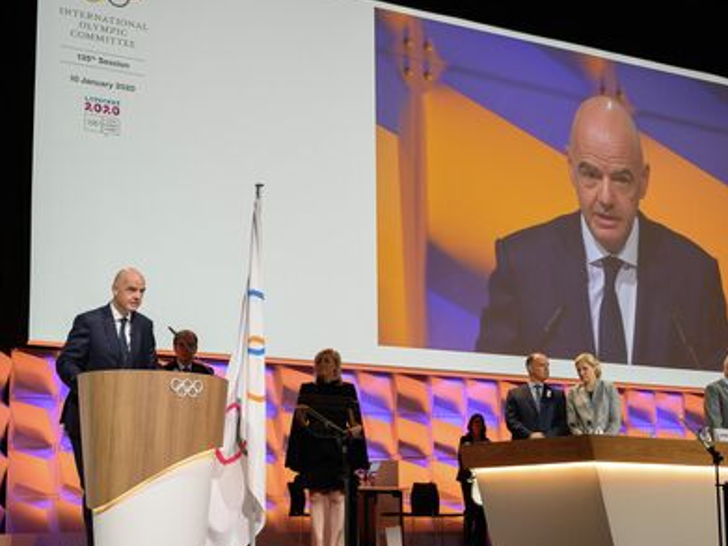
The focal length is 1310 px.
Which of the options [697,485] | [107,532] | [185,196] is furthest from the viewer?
[185,196]

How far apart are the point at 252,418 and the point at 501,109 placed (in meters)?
5.69

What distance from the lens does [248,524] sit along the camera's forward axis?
252 inches

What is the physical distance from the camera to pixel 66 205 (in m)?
9.18

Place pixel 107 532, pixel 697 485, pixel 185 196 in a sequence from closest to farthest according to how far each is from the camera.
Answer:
pixel 107 532, pixel 697 485, pixel 185 196

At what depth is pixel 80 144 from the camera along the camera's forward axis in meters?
9.27

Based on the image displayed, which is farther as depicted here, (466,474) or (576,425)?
(466,474)

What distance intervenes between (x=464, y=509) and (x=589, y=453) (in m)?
4.50

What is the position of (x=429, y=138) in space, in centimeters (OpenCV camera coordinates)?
(55, -113, 1104)

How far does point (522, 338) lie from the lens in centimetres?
1120

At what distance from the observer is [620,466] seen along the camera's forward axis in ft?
23.0

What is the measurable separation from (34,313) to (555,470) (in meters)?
3.87

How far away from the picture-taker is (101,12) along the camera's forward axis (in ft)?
31.0

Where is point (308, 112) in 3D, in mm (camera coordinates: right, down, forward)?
(-446, -1277, 10403)

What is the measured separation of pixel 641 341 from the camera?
11.8 meters

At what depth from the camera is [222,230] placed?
9831 mm

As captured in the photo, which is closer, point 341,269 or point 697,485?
point 697,485

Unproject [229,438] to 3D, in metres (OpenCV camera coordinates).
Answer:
(-0.67, 0.83, 6.54)

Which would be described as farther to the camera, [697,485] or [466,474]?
[466,474]

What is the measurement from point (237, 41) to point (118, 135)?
52.3 inches

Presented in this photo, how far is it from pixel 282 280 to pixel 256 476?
146 inches

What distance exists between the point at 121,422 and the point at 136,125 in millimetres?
4489

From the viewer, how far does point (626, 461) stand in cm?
683
